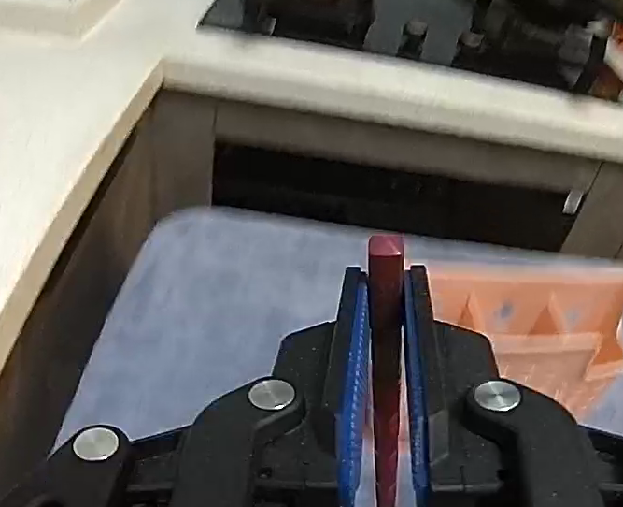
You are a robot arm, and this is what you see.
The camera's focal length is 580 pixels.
From the camera, how far is the spot at 581,48?
Approximately 37.0 inches.
distance from camera to the pink basket at pixel 557,340?
I'd say 13.5 inches.
Compare the depth of the spot at 531,365 and the spot at 251,404; which is closer to the camera?
the spot at 251,404
How far away from the viewer does the spot at 28,166 sit?
I'd say 20.0 inches.
Checking: how far is the spot at 28,166 from the pink basket at pixel 557,340?
Best guess: 18.9 inches.
What distance separates the spot at 3,350 from the camera?
That's 15.5 inches.
